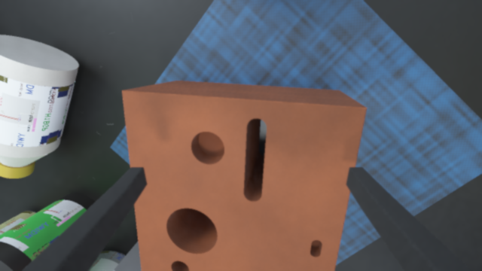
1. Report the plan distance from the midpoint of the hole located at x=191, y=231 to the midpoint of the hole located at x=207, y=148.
Approximately 6.5 centimetres
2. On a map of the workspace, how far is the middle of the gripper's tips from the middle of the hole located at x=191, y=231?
Approximately 7.4 centimetres
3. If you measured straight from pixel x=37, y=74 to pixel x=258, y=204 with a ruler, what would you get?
Approximately 19.7 centimetres
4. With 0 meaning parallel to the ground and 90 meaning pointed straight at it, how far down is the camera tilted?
Approximately 70°
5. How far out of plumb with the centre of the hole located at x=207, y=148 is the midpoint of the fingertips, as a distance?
Approximately 2.9 centimetres
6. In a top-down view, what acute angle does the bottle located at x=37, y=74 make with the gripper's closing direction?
Approximately 62°
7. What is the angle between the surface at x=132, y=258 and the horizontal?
Approximately 90°
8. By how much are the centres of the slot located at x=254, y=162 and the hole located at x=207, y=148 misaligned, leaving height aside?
Approximately 3.0 centimetres
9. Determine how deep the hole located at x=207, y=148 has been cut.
Approximately 1.3 centimetres
